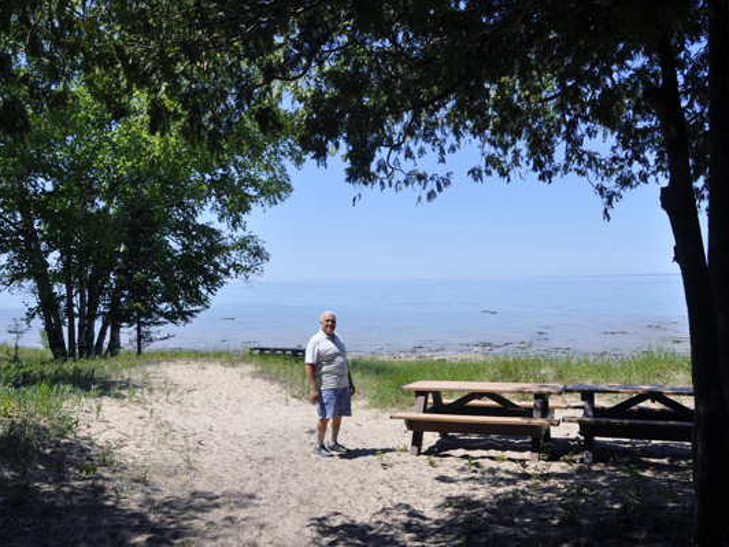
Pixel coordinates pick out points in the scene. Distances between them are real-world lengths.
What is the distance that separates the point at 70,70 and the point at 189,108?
160 centimetres

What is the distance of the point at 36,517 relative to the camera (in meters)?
5.05

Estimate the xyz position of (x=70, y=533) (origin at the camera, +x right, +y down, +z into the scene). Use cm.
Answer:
(-252, 224, 487)

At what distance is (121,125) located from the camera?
2137 centimetres

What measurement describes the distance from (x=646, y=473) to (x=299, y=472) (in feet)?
13.6

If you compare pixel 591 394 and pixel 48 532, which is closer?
pixel 48 532

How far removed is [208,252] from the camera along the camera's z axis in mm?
24749

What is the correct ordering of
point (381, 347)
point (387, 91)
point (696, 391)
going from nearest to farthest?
point (696, 391) < point (387, 91) < point (381, 347)

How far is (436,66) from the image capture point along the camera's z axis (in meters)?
8.22

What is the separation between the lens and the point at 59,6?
19.8ft

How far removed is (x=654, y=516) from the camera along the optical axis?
16.1 ft

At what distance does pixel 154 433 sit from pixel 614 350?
22523 mm

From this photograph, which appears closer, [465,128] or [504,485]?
[504,485]

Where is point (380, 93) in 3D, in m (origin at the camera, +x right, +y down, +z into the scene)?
(0.23, -2.67, 8.45)

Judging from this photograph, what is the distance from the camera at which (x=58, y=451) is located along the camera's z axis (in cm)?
641

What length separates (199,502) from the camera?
5.94m

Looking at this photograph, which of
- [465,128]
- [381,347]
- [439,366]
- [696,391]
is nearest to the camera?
[696,391]

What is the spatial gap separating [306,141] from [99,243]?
40.7 feet

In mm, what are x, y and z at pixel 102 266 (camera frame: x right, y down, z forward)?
(-9254, -241, 19999)

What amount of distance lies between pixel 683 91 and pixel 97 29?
8.23 m

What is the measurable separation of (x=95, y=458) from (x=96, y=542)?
1.97 m

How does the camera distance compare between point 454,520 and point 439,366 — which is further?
point 439,366

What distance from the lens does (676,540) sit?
4.46 meters
